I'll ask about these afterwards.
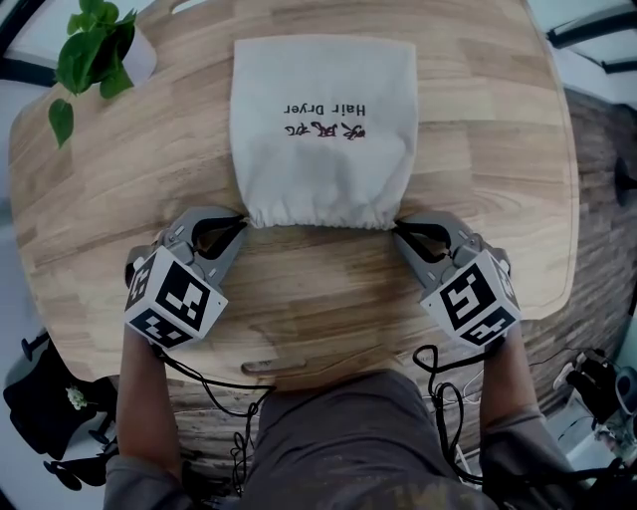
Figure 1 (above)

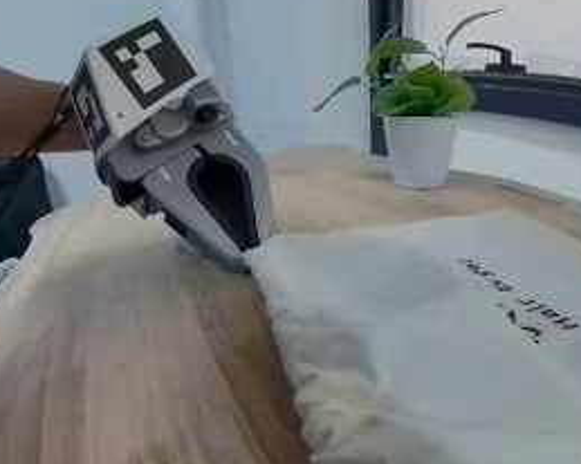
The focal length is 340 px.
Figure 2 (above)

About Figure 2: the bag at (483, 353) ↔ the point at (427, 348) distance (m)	0.028
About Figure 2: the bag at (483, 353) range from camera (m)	0.136
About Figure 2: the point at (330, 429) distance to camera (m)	0.116
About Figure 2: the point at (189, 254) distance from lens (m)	0.338
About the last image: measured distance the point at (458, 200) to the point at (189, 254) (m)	0.321
